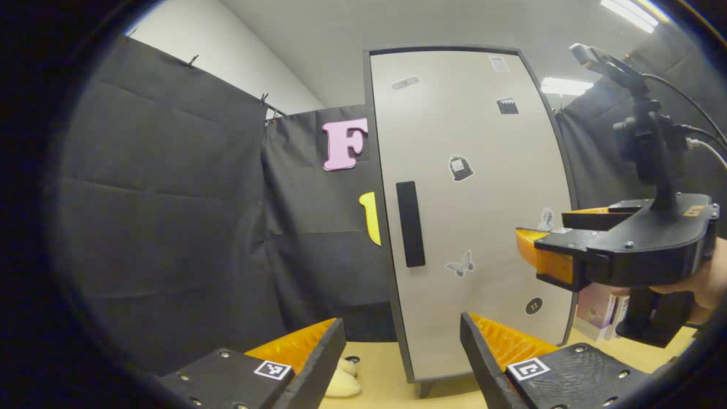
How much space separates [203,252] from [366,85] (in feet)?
3.366

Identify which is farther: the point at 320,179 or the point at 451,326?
the point at 320,179

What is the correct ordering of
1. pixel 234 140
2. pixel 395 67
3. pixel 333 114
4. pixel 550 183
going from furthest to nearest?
pixel 333 114, pixel 234 140, pixel 395 67, pixel 550 183

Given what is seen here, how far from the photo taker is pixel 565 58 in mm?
1493

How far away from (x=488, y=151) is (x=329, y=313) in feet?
3.896

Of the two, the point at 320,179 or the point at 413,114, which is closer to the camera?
the point at 413,114

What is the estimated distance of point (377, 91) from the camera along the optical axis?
40.6cm

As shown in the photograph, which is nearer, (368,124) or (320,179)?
(368,124)

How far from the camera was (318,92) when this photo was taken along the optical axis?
3.144 m

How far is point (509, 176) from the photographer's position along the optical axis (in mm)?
348

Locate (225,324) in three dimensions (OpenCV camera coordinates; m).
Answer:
(-0.697, 0.655, 0.839)

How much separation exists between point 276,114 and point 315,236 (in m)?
1.126

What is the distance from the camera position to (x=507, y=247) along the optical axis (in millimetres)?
340

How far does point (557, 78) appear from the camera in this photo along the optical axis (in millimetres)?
1975

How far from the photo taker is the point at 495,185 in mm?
351

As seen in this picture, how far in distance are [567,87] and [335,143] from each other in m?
3.533

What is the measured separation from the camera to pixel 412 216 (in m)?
0.362

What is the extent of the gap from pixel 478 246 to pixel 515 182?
0.481 ft

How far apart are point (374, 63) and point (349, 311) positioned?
1228 millimetres

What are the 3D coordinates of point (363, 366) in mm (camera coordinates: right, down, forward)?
(-24, 591, 579)

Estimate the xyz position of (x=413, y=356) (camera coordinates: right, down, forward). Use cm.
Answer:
(8.3, 33.8, 35.6)

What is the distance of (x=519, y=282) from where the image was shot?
330mm

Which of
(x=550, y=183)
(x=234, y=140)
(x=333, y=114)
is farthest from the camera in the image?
(x=333, y=114)
